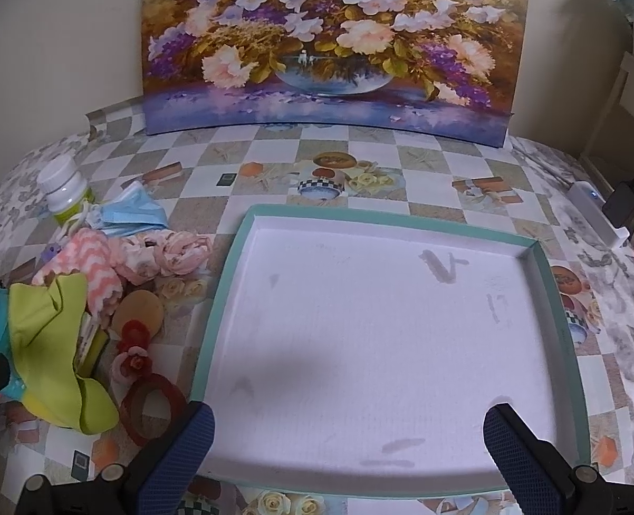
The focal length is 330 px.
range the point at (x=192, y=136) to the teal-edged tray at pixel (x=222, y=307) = 34.9 centimetres
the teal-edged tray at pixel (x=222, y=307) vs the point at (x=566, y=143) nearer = The teal-edged tray at pixel (x=222, y=307)
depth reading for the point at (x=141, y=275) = 26.5 centimetres
